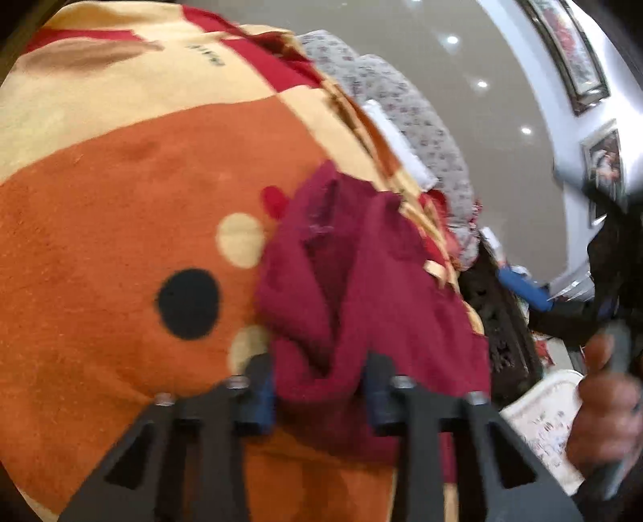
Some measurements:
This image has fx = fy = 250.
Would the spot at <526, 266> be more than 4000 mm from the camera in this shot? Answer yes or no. no
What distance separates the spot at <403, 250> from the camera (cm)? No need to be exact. 26 cm
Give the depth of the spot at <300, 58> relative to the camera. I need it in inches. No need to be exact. 13 in
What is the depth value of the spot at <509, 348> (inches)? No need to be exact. 34 in
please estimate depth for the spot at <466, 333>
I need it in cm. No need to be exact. 29 cm
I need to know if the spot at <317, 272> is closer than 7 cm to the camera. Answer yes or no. no
